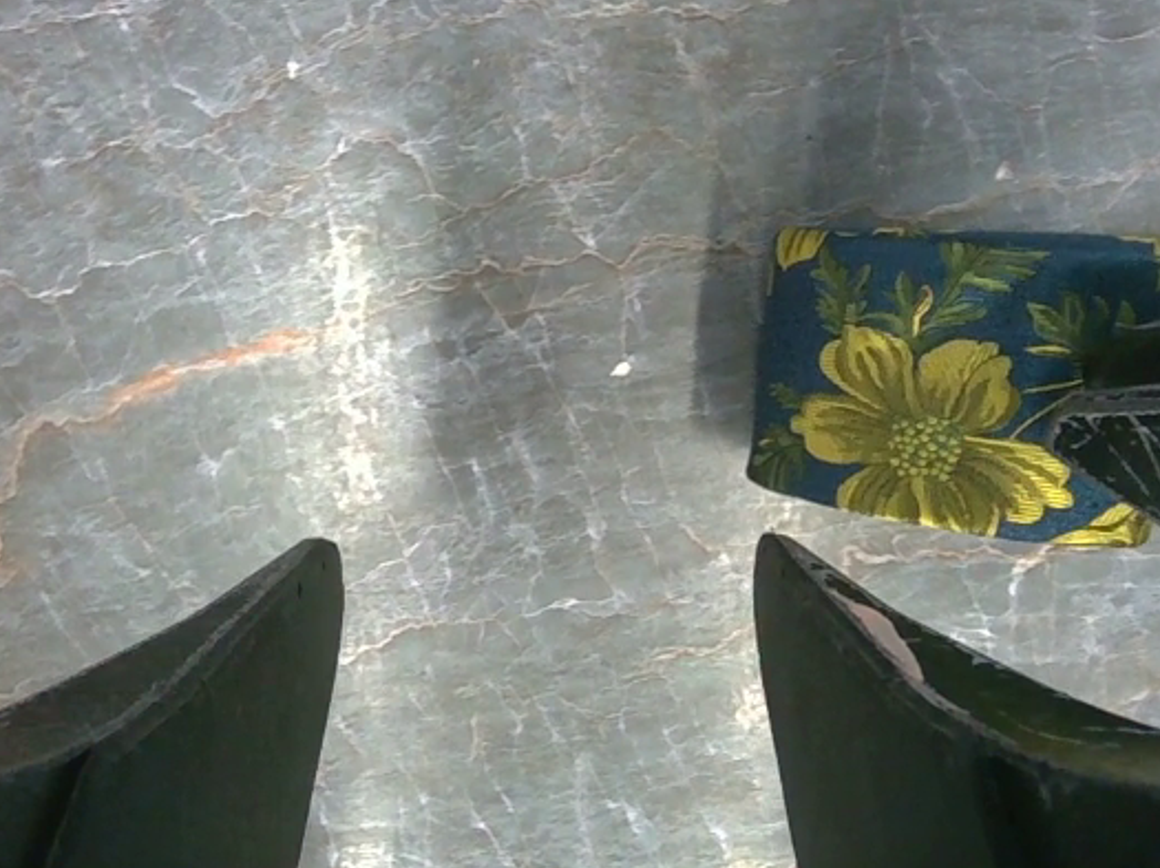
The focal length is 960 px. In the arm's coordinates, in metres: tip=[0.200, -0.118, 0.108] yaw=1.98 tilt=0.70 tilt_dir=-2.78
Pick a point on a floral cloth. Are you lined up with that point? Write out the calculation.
Floral cloth: pixel (929, 327)
Going straight down, the gripper lands at: (533, 441)
Error right in the image ≈ 0.074 m
Error up in the image ≈ 0.033 m
Image right, in the arm's axes = (cos(yaw), sin(yaw)) = (cos(1.98), sin(1.98)) = (-0.398, 0.917)
Image up, in the arm's axes = (-sin(yaw), cos(yaw)) = (-0.917, -0.398)
Move = error right × image right + error up × image up = 0.074 × (-0.398, 0.917) + 0.033 × (-0.917, -0.398) = (-0.060, 0.055) m
Goal = tip + move = (0.200, -0.118) + (-0.060, 0.055) = (0.140, -0.063) m
Distance to move = √((-0.060)² + 0.055²) = 0.081 m
Lined up (within 0.02 m)? 0.081 ≥ 0.02, so no
